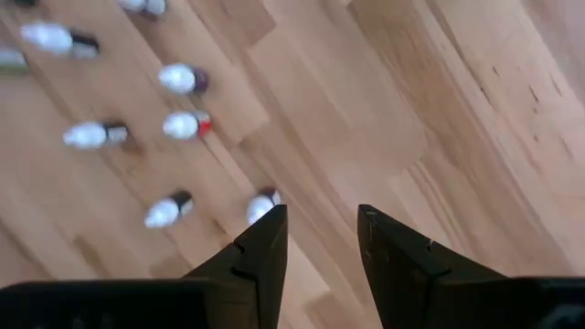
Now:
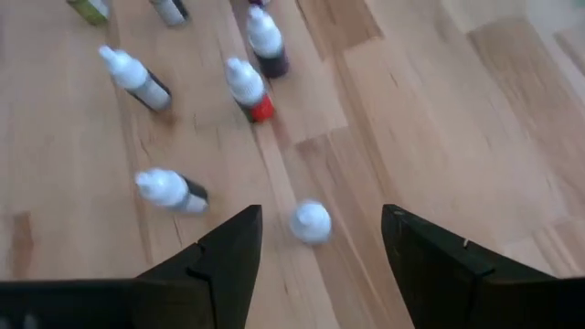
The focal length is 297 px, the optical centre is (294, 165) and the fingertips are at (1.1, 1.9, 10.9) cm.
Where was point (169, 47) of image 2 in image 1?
[99, 82]
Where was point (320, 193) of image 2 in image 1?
[268, 178]
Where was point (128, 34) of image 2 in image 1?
[58, 80]
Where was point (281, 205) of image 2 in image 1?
[246, 193]
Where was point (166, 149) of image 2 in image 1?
[146, 170]
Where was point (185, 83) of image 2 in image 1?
[132, 113]
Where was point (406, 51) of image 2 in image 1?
[299, 37]
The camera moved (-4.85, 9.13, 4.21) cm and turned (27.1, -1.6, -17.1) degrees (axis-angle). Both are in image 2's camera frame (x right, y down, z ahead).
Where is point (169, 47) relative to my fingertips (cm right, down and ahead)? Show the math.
Match in image 1: (99, 82)
Lens distortion: small
Without the rotation = (99, 82) rotated by (-27.1, 1.6, 17.1) degrees = (132, 174)
Disparity in y = 174 − 47 = 127 px
Pixels from centre = 174 − 165 = 9 px
Depth = (focal length × move down − pixels from centre × move ahead) / disparity = (297 × 9.13 − 9 × 4.21) / 127 = (2711.61 − 37.89) / 127 = 2673.72 / 127 = 21.1 cm
Right of the camera ≈ -8.9 cm
Down from the camera ≈ -8.5 cm
From the fingertips = (right, down, depth) − fingertips = (-8.9, -8.5, 21.1) − (1.1, 1.9, 10.9) = (-10.0, -10.4, 10.2) cm
Is that point where the fingertips would close? no
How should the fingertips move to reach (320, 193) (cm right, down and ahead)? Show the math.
Match in image 1: (268, 178)
Lens distortion: small
Without the rotation = (268, 178) rotated by (-27.1, 1.6, 17.1) degrees = (247, 322)
Disparity in y = 322 − 193 = 129 px
Pixels from centre = 322 − 165 = 157 px
Depth = (focal length × move down − pixels from centre × move ahead) / disparity = (297 × 9.13 − 157 × 4.21) / 129 = (2711.61 − 660.97) / 129 = 2050.64 / 129 = 15.9 cm
Right of the camera = (x − centre x) × depth / focal length = (320 − 294) × 15.9 / 297 = 1.4 cm
Down from the camera = (y − centre y) × depth / focal length = (193 − 165) × 15.9 / 297 = 1.5 cm
From the fingertips = (right, down, depth) − fingertips = (1.4, 1.5, 15.9) − (1.1, 1.9, 10.9) = (0.3, -0.4, 5.0) cm
Is that point where the fingertips would close? no
